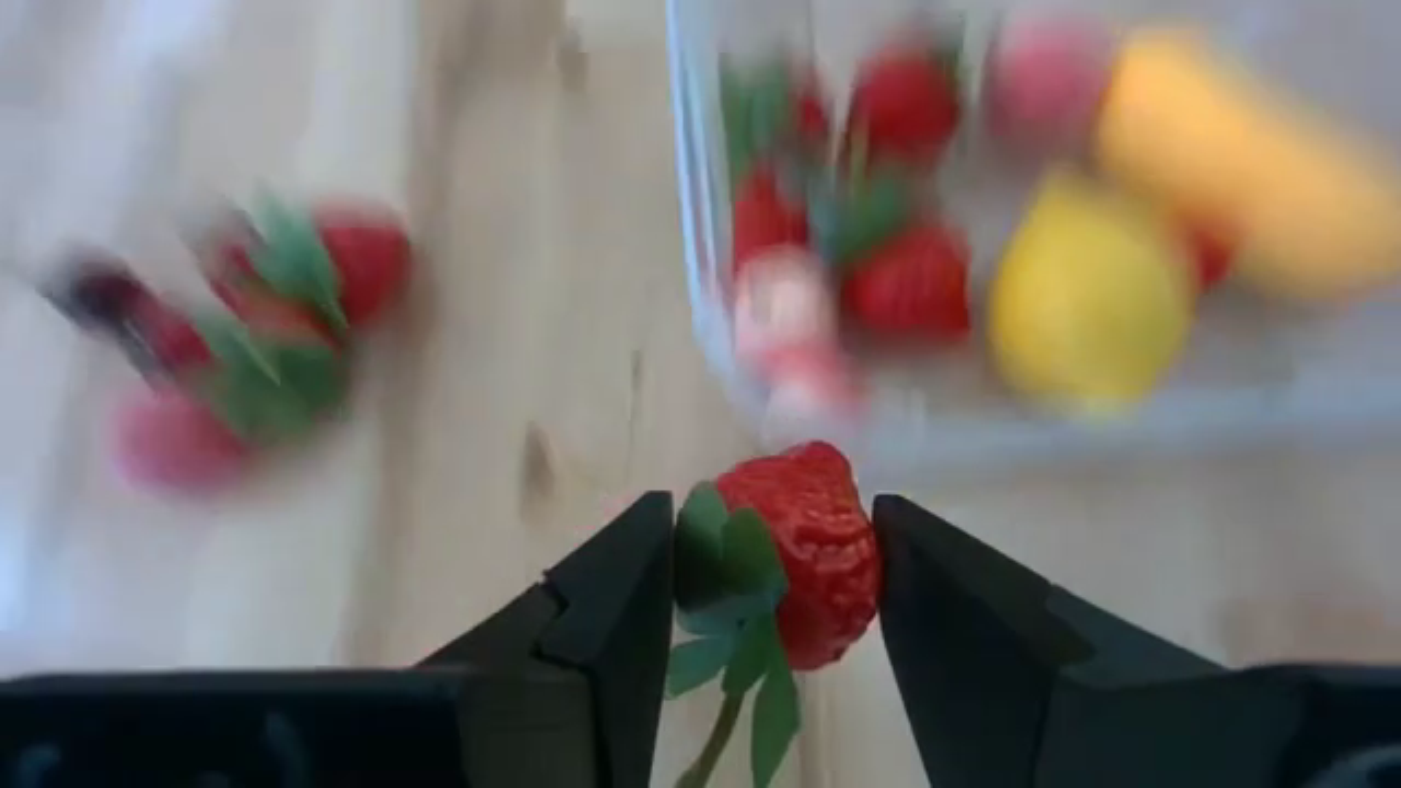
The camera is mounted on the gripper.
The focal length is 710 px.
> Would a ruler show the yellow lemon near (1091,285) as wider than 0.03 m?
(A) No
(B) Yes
B
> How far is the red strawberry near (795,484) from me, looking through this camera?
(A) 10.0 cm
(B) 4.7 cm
A
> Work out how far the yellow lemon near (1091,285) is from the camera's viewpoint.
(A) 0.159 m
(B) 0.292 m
A
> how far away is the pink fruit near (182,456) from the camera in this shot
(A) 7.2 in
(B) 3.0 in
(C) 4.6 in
A
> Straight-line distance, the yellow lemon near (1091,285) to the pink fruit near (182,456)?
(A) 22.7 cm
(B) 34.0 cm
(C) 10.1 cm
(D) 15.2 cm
A
